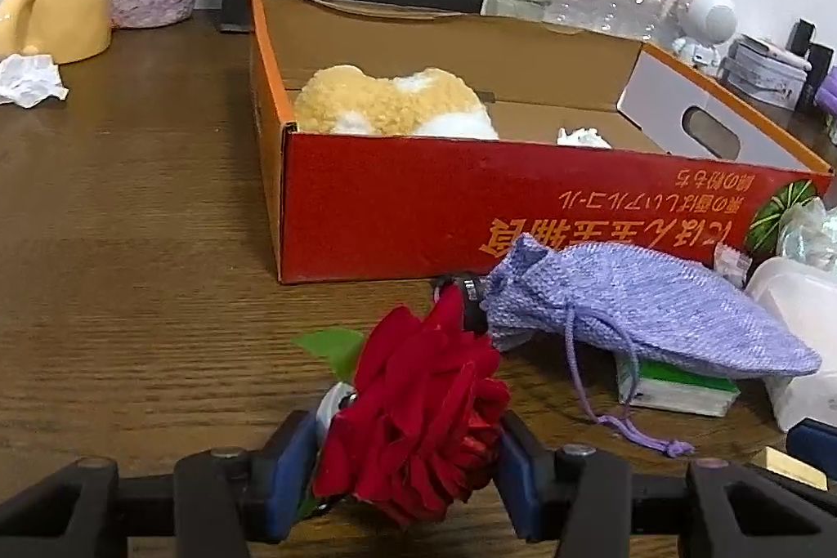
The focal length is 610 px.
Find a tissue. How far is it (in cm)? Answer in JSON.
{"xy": [24, 80], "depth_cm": 36.0}
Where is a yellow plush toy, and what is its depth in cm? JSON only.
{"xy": [432, 102], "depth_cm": 30.1}
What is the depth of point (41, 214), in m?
0.267
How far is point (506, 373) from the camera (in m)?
0.234
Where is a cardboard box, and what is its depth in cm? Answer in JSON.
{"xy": [691, 164], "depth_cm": 26.6}
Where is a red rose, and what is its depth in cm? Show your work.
Location: (414, 444)
Opposite edges: (353, 381), (498, 427)
Span in the image = sqrt((498 - 353)^2 + (427 - 381)^2) = 152 px
True span: about 3.4 cm
Distance from the camera = focal length * true span / span in the image = 610 * 3.4 / 152 = 13.6 cm
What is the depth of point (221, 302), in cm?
24.0
